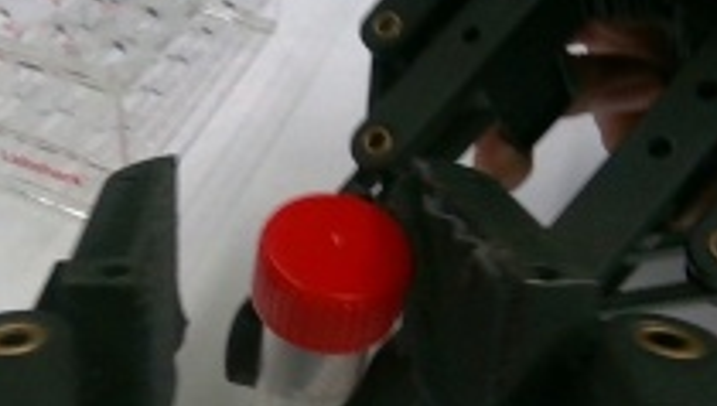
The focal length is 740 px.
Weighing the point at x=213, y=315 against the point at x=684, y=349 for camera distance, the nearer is the point at x=684, y=349.
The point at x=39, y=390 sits 0.058 m from the camera.
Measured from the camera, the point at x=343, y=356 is 0.102 m away.
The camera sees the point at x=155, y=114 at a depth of 0.320 m.
